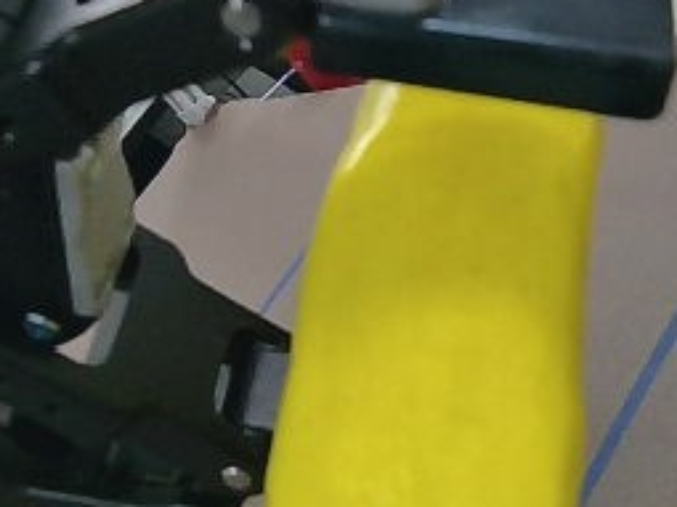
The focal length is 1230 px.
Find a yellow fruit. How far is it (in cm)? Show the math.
Position in the image: (423, 487)
Edge pixels: (272, 475), (576, 503)
Size in the image = sqrt((576 - 272)**2 + (503 - 475)**2) = 305 px
Real size ~ 3.3 cm
Distance = focal length * real size / size in the image = 1230 * 3.3 / 305 = 13.3 cm
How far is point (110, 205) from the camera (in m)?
0.168
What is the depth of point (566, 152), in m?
0.144
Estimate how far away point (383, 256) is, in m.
0.140
